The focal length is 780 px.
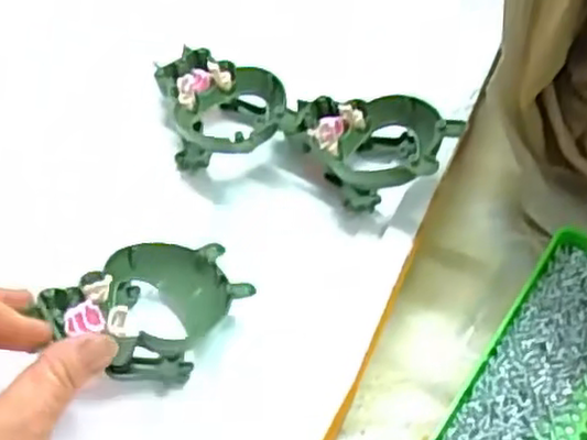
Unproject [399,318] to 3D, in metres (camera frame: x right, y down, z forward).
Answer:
(0.055, 0.051, 0.404)

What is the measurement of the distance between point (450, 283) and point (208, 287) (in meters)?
0.132

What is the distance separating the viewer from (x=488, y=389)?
1.141 feet

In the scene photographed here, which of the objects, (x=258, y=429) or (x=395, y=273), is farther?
(x=395, y=273)

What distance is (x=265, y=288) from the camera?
389 millimetres

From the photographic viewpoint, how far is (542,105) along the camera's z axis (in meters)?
0.414

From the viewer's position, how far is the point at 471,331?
0.397 metres

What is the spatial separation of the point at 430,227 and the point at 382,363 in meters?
0.086

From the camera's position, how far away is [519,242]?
16.80 inches

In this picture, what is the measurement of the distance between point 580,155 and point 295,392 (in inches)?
7.89

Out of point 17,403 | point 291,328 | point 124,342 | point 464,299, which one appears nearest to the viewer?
point 17,403

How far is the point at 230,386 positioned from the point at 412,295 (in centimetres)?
11.3

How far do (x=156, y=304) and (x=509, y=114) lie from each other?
0.667ft

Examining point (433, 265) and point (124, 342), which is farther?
point (433, 265)

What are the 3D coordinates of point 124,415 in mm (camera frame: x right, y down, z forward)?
(-76, 88, 349)

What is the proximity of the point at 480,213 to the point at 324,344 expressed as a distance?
0.134 m

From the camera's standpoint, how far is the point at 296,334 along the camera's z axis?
0.366 m

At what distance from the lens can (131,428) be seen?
0.345 m

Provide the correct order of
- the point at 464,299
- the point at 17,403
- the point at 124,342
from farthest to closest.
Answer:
the point at 464,299 > the point at 124,342 > the point at 17,403

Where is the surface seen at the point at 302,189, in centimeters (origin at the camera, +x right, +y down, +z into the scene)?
(0.5, -1.6, 41.7)

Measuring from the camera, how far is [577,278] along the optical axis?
381mm

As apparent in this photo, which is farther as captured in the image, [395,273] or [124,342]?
[395,273]

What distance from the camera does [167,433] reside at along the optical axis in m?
0.343
